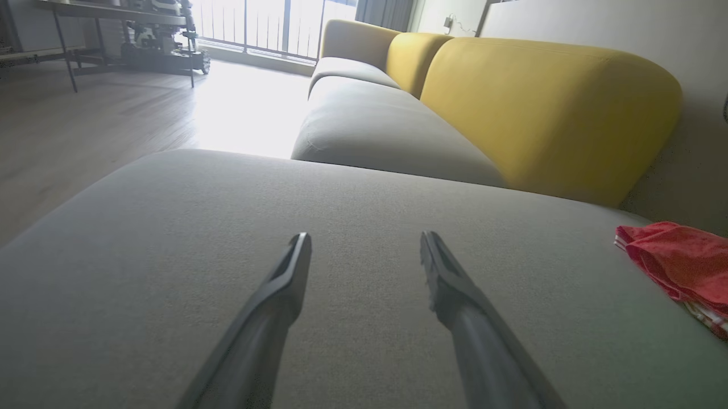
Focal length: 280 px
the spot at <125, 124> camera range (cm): 139.6
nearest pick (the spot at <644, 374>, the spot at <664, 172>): spot at <644, 374>
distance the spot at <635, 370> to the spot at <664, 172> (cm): 71.7
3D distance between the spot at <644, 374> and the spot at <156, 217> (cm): 49.9
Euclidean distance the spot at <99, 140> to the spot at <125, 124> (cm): 22.0
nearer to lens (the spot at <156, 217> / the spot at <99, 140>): spot at <156, 217>
